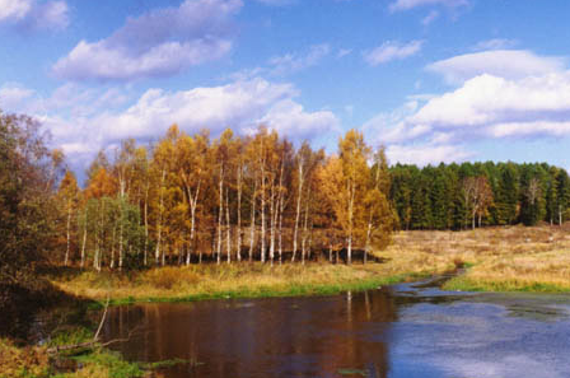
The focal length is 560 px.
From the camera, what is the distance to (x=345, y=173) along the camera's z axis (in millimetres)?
59576

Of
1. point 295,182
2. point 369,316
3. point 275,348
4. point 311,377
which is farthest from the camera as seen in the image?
point 295,182

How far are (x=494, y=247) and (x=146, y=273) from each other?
51.5 m

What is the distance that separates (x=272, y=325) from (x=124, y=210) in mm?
21506

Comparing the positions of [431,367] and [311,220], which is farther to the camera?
[311,220]

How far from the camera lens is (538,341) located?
2385cm

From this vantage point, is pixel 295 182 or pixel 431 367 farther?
pixel 295 182

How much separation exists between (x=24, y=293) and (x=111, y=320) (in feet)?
17.7

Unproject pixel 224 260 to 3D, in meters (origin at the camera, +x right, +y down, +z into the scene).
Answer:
(-6.48, 7.67, 60.25)

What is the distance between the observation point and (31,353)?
1849cm

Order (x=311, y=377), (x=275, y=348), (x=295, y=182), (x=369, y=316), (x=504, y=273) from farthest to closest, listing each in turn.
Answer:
1. (x=295, y=182)
2. (x=504, y=273)
3. (x=369, y=316)
4. (x=275, y=348)
5. (x=311, y=377)

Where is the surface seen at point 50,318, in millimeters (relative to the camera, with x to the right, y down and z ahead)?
(-12897, 7149, 31088)

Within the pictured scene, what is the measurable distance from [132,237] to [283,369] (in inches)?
1167

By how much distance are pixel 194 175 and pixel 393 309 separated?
87.3ft

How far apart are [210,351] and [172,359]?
1980mm

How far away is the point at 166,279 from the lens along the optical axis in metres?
43.3

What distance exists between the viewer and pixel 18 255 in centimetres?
2333

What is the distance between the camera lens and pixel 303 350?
2354 cm

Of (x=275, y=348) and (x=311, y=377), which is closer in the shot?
(x=311, y=377)

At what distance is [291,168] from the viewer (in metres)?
59.8

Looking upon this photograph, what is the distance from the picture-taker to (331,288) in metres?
45.9

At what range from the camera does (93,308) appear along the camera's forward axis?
3613 cm

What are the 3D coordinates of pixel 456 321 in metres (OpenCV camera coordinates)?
(9.20, 7.11, 29.56)
